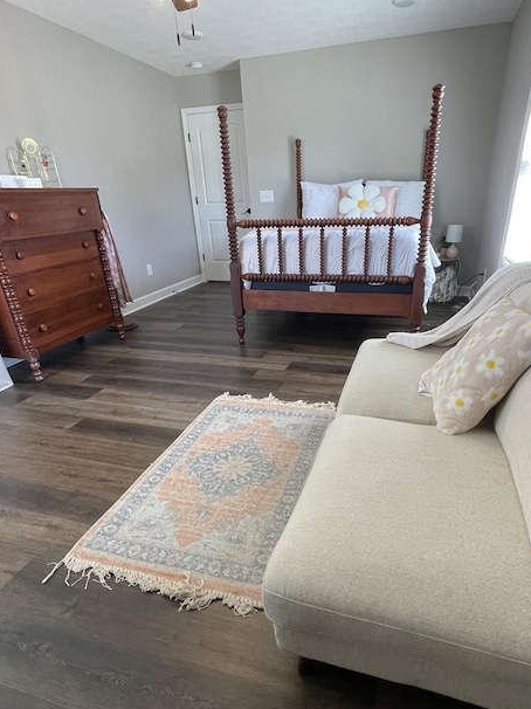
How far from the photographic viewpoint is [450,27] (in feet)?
12.8

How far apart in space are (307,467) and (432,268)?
2.08 meters

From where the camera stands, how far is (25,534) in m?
1.54

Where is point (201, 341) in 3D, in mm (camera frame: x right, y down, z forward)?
(-526, -87, 3515)

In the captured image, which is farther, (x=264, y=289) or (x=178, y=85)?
(x=178, y=85)

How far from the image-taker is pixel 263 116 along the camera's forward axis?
4835 mm

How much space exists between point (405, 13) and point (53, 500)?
4.43m

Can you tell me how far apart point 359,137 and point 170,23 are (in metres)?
2.03

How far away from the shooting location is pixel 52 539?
1501 millimetres

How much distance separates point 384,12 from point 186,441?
12.6ft

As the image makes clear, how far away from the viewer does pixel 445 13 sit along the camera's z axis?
11.8 feet

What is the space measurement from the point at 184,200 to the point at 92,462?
14.2 ft

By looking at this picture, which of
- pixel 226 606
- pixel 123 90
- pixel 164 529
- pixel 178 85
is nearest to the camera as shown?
pixel 226 606

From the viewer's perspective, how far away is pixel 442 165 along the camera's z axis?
170 inches

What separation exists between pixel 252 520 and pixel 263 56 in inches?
192

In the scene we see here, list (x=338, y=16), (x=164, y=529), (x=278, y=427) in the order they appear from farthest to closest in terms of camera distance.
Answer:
(x=338, y=16) → (x=278, y=427) → (x=164, y=529)

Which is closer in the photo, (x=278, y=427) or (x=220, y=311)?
(x=278, y=427)

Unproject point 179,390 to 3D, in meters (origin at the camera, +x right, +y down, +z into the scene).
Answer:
(-0.54, 0.25, 2.63)

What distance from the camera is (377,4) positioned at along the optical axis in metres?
3.38

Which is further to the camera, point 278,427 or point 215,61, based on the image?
point 215,61

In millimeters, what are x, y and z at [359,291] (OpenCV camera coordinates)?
(701, -437, 2960)

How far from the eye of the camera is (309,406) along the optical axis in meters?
2.26

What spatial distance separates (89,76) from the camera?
400cm
